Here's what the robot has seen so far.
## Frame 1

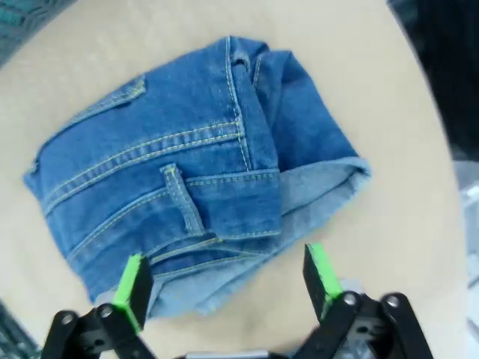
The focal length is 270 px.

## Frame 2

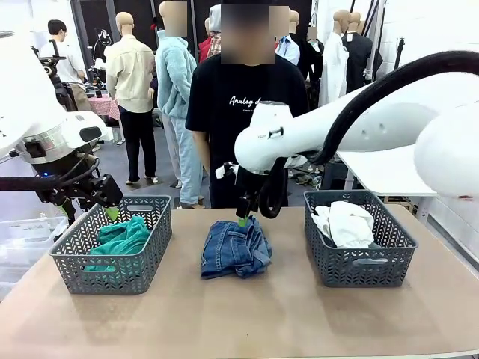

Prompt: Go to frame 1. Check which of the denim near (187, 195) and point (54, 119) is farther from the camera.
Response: point (54, 119)

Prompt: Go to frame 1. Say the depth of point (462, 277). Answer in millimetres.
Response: 265 mm

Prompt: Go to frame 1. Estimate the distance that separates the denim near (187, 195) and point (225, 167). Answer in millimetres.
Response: 31 mm

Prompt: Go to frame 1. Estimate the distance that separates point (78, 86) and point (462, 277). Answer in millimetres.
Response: 503 mm

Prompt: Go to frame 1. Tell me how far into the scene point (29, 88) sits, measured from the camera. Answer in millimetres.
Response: 203 mm

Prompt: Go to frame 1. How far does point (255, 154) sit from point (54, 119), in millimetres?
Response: 194 mm

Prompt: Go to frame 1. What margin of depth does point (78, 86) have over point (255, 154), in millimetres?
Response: 36 mm

